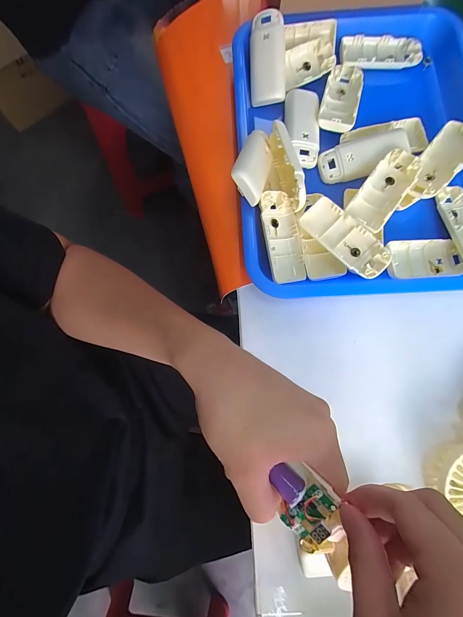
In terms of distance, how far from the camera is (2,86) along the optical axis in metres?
1.070

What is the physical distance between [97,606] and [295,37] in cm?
143.1

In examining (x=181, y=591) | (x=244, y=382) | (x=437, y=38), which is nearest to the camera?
(x=244, y=382)

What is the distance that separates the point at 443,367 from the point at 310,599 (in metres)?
0.277

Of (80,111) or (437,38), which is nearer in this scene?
(437,38)

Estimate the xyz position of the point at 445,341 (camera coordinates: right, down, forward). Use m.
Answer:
(0.241, 0.039, 0.338)

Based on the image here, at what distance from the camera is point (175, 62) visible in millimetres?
457

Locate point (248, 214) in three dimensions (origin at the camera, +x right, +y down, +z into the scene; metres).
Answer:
(0.019, -0.107, 0.341)

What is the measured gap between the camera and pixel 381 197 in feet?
1.174

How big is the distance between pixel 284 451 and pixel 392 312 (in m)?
0.238

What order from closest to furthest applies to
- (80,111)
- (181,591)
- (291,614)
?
(291,614) < (181,591) < (80,111)

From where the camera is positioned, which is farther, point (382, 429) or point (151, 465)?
point (151, 465)

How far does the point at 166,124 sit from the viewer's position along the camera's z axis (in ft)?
1.974

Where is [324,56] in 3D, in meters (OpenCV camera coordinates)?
(0.122, -0.331, 0.397)

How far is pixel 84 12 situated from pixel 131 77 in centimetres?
12.5

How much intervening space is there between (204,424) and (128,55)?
2.362 feet

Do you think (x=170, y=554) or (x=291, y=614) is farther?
(x=170, y=554)

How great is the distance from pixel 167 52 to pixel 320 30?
22.5 centimetres

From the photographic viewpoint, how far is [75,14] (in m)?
0.550

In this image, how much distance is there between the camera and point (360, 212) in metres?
0.349

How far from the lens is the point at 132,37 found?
58.7 centimetres

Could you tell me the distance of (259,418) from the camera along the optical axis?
18.3 cm

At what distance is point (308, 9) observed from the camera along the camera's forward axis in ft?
1.288
